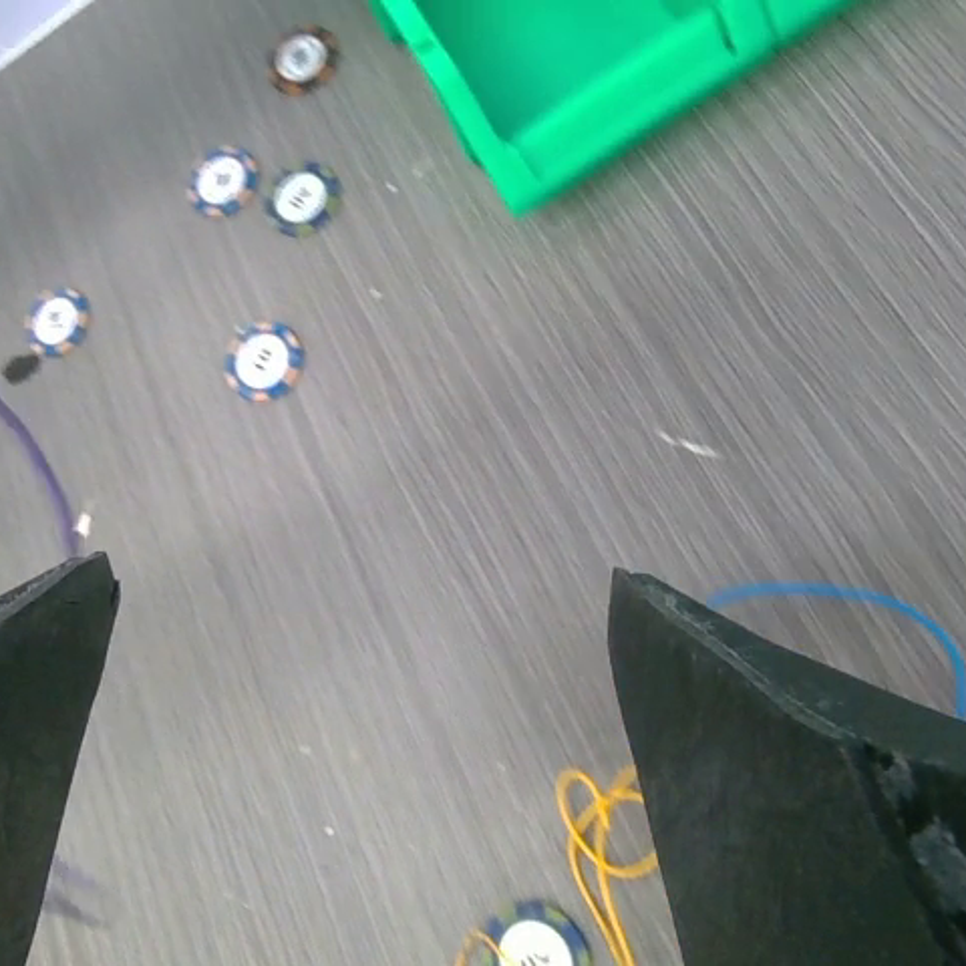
To line the blue-and-white chip seen at x=536, y=916 up horizontally with the poker chip seen at x=264, y=353 in the image, which way should it slide, left or right?
Left
If the poker chip seen at x=264, y=353 were pulled directly toward the blue-and-white chip seen at x=536, y=916, would it move to the right or left in the image?
Right
If pixels are streamed from the bottom row upward, does the blue-and-white chip seen at x=536, y=916 arrive after the blue-rimmed chip seen at x=306, y=190?
No
